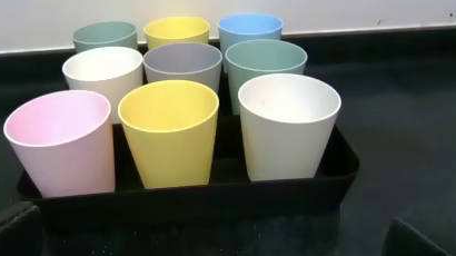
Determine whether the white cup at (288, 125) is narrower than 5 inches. Yes.
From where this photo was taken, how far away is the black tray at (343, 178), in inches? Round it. 10 inches.
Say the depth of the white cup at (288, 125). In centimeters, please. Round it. 24 centimeters.
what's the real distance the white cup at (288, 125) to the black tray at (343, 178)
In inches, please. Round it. 2 inches.
